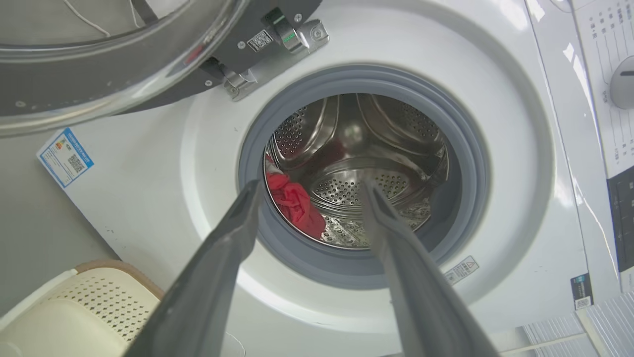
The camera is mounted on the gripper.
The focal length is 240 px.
What's the depth of the spot at pixel (331, 231) in this frame?
Options: 719 mm | 400 mm
719 mm
Does the porthole at (465, 164) lie beyond 700 mm of the camera?
Options: Yes | No
No
From the camera's point of view, which is nearer: the spot at pixel (323, 286) or the spot at pixel (504, 167)?
Options: the spot at pixel (504, 167) | the spot at pixel (323, 286)
the spot at pixel (504, 167)
Give an estimate of the distance between the porthole at (465, 164) and the spot at pixel (523, 37).
Options: 145 mm | 78 mm
145 mm
Judging from the image, how far is the spot at pixel (443, 97) from the spot at pixel (504, 167)?
Options: 119 mm | 248 mm | 515 mm | 1070 mm
119 mm
depth of the spot at pixel (518, 298)
Options: 344 mm | 73 mm | 34 mm | 159 mm
344 mm
